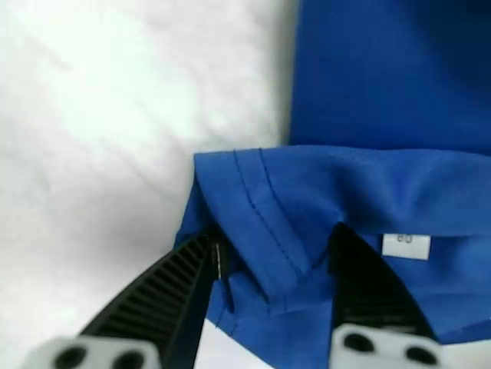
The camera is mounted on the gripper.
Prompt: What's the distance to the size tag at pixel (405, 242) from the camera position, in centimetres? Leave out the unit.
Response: 12.5

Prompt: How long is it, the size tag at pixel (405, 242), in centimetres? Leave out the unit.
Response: 1.8

